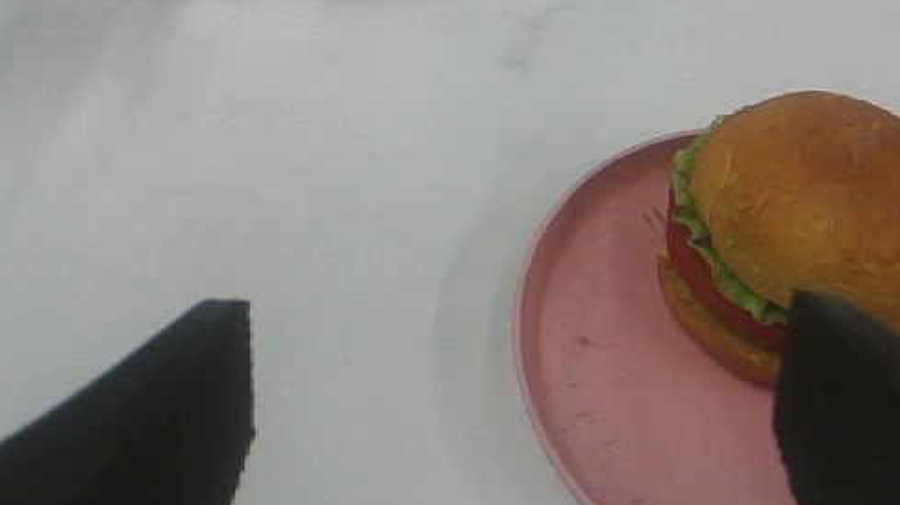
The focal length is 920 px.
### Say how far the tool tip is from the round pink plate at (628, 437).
26.7 centimeters

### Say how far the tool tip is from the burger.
23.0 centimeters

